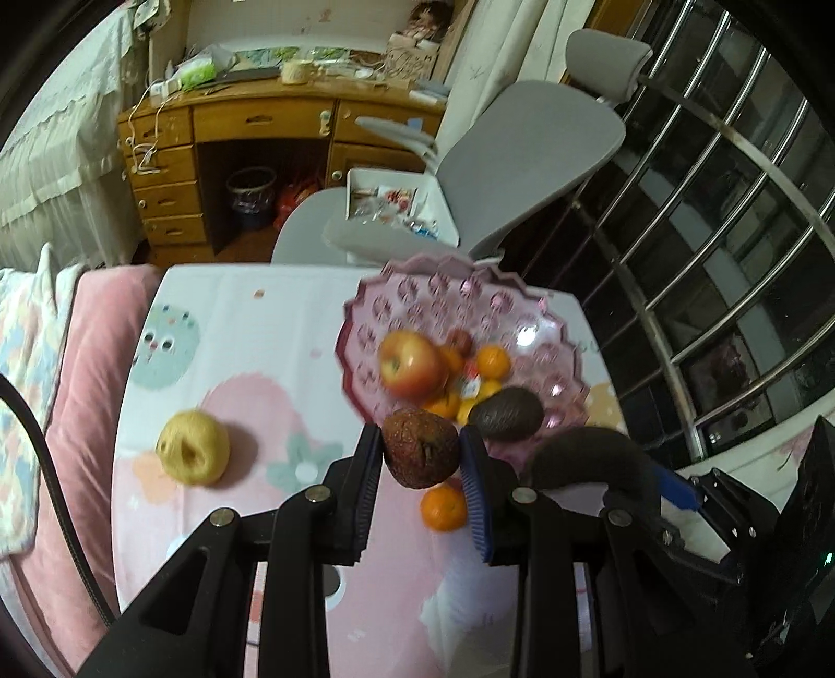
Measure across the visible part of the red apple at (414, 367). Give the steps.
Physical span ≈ 6.6 cm
Opposite edges: (378, 358), (448, 376)
Span in pixels = sqrt((448 - 378)^2 + (376 - 358)^2) = 72 px
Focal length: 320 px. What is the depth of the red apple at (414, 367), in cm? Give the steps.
Depth = focal length * physical span / span in pixels = 320 * 6.6 / 72 = 29.3 cm
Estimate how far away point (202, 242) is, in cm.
106.6
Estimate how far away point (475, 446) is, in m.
0.102
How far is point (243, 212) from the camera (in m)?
1.157
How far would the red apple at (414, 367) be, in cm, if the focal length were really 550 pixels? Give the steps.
Depth = focal length * physical span / span in pixels = 550 * 6.6 / 72 = 50.4 cm
